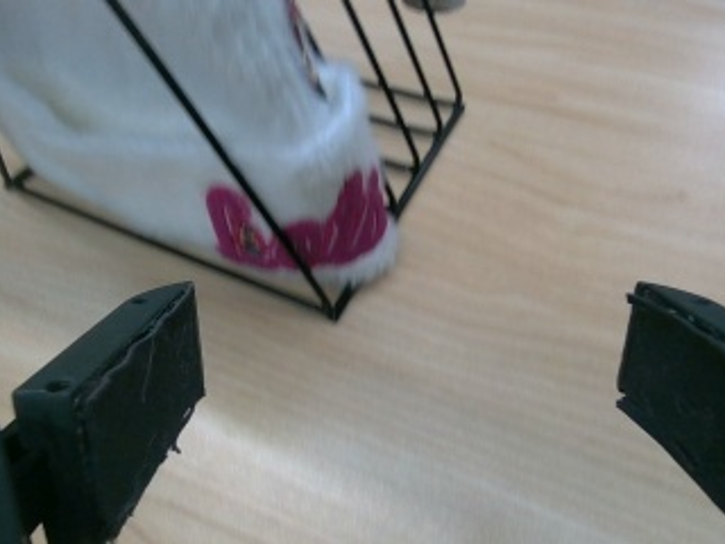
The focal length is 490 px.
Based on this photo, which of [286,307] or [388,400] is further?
[286,307]

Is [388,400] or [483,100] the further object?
[483,100]

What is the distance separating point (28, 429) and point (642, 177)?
0.267m

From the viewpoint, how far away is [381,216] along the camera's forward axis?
19.3 centimetres

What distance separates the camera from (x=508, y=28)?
341 mm

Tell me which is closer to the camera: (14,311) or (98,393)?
(98,393)

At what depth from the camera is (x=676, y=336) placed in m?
0.075

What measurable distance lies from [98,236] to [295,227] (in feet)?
0.377

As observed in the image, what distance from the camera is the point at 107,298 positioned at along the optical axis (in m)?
0.208

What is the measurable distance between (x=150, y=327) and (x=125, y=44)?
0.117 metres

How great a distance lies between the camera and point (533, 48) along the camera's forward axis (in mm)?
323

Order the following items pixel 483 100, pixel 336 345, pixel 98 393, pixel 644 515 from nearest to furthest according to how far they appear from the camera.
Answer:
pixel 98 393 < pixel 644 515 < pixel 336 345 < pixel 483 100

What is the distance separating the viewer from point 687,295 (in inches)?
3.07

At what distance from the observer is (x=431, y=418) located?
173 millimetres

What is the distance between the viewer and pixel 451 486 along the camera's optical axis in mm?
159

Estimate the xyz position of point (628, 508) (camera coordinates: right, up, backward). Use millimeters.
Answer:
(84, -75, -153)

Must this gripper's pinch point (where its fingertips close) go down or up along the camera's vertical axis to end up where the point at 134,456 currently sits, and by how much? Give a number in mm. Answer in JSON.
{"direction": "down", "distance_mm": 19}

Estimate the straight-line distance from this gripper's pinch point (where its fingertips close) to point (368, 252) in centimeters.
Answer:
8.3

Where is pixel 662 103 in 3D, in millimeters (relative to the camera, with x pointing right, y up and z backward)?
(175, 98, -282)

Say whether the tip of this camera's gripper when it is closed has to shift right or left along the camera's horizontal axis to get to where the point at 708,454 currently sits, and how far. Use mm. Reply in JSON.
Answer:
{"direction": "right", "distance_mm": 40}

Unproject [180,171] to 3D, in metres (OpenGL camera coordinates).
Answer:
(-0.064, 0.036, -0.175)

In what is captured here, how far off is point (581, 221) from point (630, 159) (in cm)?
5.7

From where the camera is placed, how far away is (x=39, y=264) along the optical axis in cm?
22.1

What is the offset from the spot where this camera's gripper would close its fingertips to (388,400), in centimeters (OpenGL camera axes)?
(-0.1, -4.0, -6.5)

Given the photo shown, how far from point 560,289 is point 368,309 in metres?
0.081

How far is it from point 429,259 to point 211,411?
10.7 centimetres

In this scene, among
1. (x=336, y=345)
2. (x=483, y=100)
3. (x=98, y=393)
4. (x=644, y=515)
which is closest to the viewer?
(x=98, y=393)
